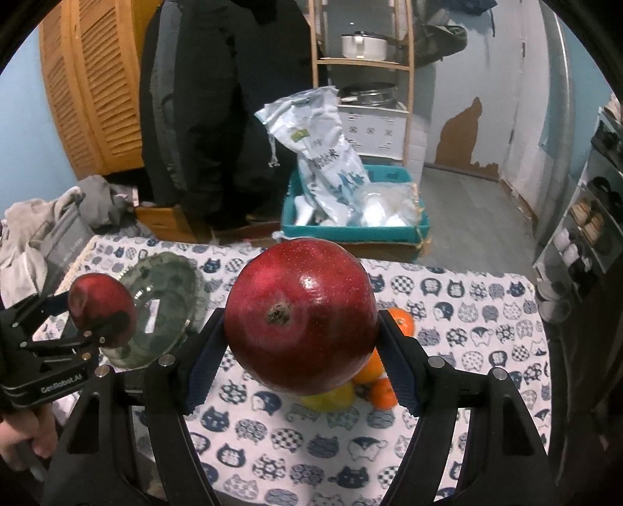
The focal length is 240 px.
The camera's distance to the point at (409, 359) comes out to 7.0 centimetres.
The z-distance from the camera to the point at (408, 127) is 59.8 centimetres.
In this image, the depth of the point at (487, 167) is roughly 128.0 centimetres.
